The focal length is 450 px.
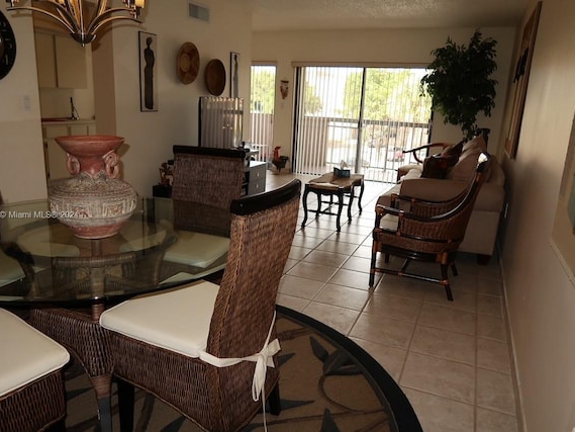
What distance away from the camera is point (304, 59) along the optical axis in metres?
7.65

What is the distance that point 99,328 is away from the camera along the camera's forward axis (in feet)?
5.46

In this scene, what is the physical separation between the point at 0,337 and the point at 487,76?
6.72 m

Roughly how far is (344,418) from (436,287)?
172cm

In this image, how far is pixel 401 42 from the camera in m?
7.07

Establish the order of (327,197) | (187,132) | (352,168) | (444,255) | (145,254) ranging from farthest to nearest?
(352,168) → (327,197) → (187,132) → (444,255) → (145,254)

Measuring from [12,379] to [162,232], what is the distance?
2.97ft

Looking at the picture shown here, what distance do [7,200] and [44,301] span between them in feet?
7.16

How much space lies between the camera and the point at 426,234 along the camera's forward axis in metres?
3.06

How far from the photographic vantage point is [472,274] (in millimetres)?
3625

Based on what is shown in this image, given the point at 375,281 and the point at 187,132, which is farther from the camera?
the point at 187,132

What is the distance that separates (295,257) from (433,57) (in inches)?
185

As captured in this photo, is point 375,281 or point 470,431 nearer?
point 470,431

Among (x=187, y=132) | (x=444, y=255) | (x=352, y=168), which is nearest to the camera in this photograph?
(x=444, y=255)

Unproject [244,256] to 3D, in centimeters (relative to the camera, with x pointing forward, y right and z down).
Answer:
(123, -12, 11)

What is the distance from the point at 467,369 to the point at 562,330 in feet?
2.89

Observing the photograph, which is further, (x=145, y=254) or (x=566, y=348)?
(x=145, y=254)

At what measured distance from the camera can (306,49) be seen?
761cm

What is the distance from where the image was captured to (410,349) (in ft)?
8.08

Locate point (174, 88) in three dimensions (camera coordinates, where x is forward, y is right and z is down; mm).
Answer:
(4743, -1190, -1338)

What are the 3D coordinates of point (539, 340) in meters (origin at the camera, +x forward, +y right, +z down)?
(1.86, 1.02, 0.50)

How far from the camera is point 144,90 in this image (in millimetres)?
4297

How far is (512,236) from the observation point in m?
3.28
